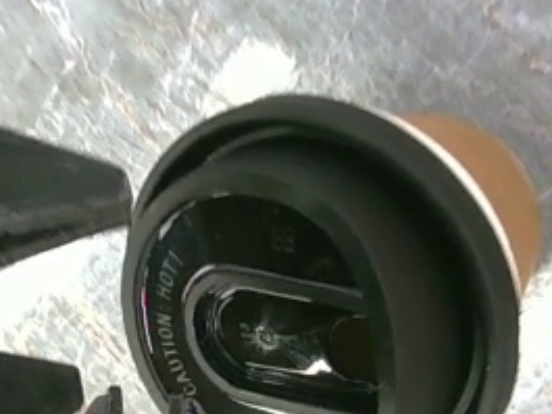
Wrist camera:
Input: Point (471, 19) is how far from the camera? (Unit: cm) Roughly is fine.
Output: Maybe 24 cm.
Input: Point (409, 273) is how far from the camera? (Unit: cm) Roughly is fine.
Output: Maybe 15 cm.
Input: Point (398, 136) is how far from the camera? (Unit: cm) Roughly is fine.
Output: Maybe 15 cm.
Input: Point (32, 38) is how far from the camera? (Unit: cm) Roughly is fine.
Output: Maybe 31 cm.
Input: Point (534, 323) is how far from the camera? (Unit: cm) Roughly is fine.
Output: Maybe 25 cm.
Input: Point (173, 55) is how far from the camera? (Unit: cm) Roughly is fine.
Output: Maybe 28 cm.
